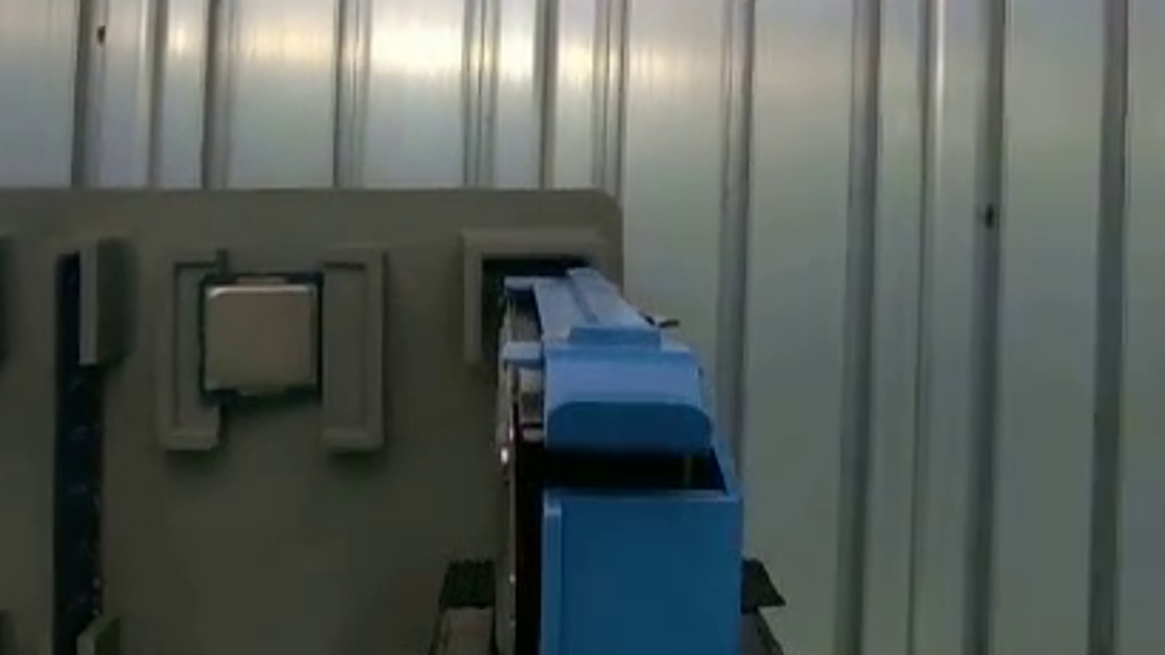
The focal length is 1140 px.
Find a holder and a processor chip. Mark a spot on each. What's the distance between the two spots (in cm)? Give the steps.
Holder: pixel (328, 590), depth ≈ 33.3 cm
Processor chip: pixel (260, 334), depth ≈ 32.6 cm
Gap across the image ≈ 7.9 cm
Depth gap = 33.3 - 32.6 = 0.7 cm
Distance = sqrt(gap across the image^2 + depth gap^2) = sqrt(7.9^2 + 0.7^2) = 7.9 cm
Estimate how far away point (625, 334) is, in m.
0.136
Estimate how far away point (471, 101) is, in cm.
34.8
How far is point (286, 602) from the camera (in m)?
0.332
